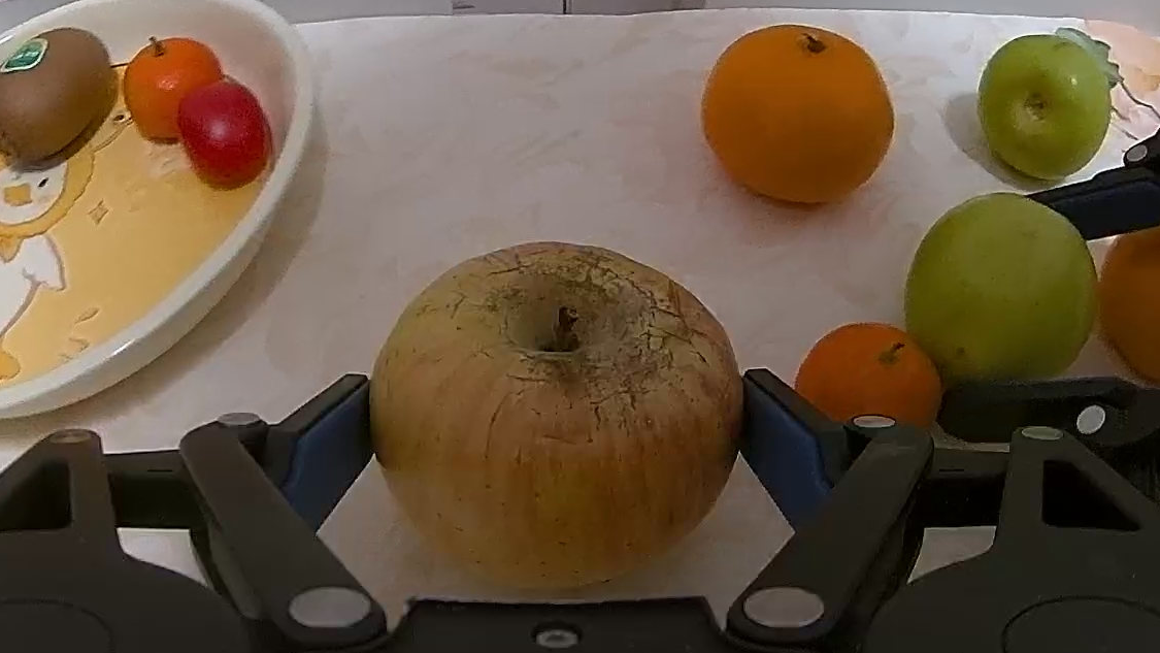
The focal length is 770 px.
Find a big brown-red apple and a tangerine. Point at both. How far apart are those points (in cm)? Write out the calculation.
Big brown-red apple: at (556, 411), depth ≈ 11.7 cm
Tangerine: at (169, 86), depth ≈ 23.5 cm
Offset in the image plane ≈ 15.1 cm
Depth offset = 23.5 − 11.7 = 11.8 cm
Total distance = √(offset in the image plane² + depth offset²) = √(15.1² + 11.8²) = 19.2 cm
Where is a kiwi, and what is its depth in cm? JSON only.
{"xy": [45, 93], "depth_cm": 22.4}
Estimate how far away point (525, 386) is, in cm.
11.9
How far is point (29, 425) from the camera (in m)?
0.174
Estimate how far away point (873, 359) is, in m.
0.165
